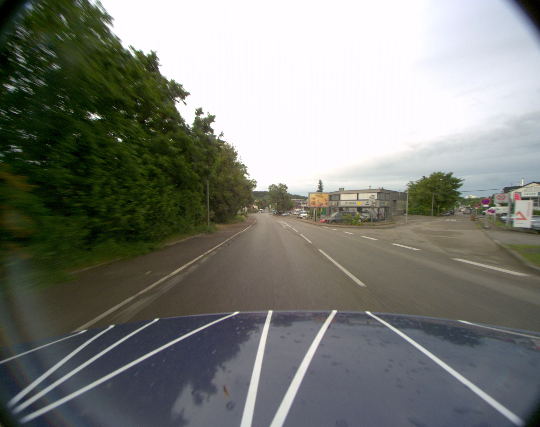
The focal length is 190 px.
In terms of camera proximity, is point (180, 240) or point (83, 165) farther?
point (180, 240)

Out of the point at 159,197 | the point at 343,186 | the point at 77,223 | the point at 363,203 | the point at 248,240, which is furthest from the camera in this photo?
the point at 343,186

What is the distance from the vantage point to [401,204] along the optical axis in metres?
47.0

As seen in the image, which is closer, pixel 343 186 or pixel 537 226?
pixel 537 226

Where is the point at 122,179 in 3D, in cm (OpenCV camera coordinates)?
(-483, -118, 617)

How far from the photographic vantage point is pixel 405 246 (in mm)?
8271

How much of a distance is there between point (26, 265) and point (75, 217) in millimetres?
1959

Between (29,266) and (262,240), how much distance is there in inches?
360

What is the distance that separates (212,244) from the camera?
9.76 metres

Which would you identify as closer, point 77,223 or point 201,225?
point 77,223

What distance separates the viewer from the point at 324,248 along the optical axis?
27.4 feet

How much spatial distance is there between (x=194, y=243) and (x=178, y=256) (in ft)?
9.80

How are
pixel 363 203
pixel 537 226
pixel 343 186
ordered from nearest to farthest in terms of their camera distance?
pixel 537 226, pixel 363 203, pixel 343 186

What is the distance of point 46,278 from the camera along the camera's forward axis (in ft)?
13.2

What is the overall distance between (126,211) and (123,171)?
4.22 feet

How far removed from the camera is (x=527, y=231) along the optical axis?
16.2 m

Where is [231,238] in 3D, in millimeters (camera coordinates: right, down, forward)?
(-2482, 1438, 11975)

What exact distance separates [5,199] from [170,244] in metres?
5.16

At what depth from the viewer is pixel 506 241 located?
10070 mm

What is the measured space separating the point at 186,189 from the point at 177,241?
2738mm

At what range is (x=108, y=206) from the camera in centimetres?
570

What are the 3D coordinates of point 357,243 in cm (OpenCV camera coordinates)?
(437, 138, 960)

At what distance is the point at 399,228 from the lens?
60.9ft
